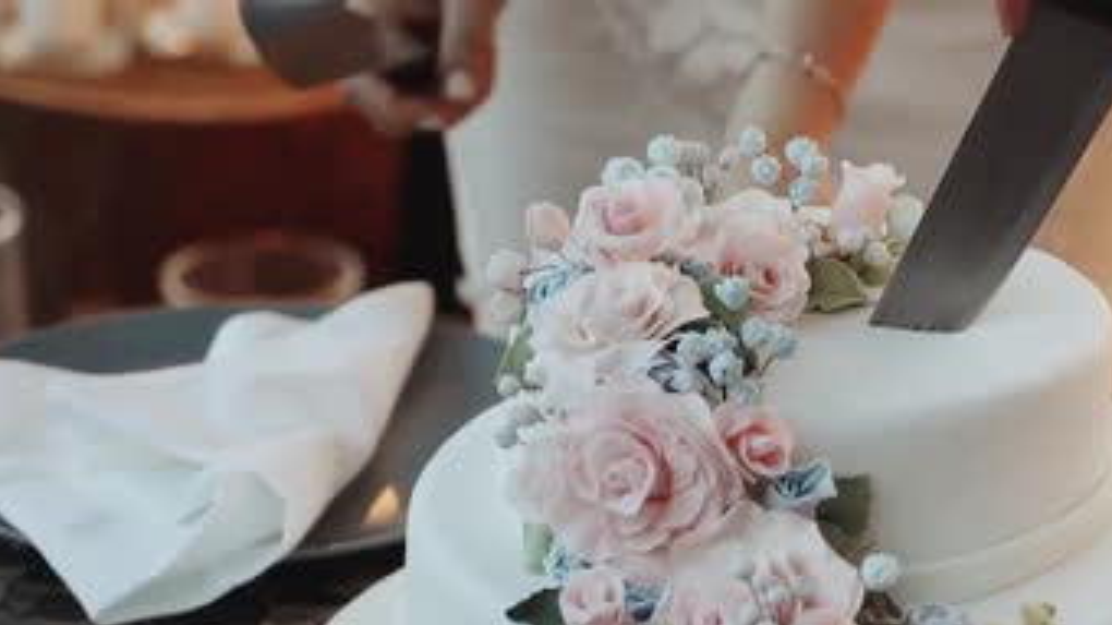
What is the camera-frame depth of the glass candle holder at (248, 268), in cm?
238.3
